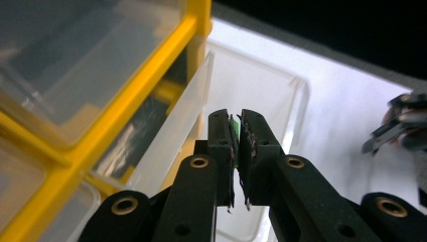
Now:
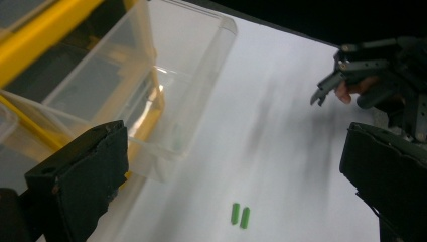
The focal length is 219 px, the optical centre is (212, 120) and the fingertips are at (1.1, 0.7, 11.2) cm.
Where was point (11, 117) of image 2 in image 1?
[96, 194]
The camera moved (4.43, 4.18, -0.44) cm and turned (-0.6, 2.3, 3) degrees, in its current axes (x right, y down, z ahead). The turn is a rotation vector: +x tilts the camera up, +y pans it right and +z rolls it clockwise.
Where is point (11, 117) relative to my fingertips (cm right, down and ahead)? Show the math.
In image 1: (96, 194)
Lens distortion: small
Without the rotation = (96, 194) rotated by (0.6, -2.3, -3) degrees = (89, 199)
Parallax in y = 199 - 117 = 82 px
Pixels from centre = 199 - 120 = 79 px
Depth = (focal length * move down - pixels from centre * move ahead) / parallax = (219 * 4.18 - 79 * (-0.44)) / 82 = (915.42 - (-34.76)) / 82 = 950.18 / 82 = 11.6 cm
Right of the camera ≈ -10.8 cm
Down from the camera ≈ -0.2 cm
Offset = (right, down, depth) - fingertips = (-10.8, -0.2, 11.6) - (1.1, 0.7, 11.2) = (-11.9, -0.9, 0.4) cm
Between the fingers? no
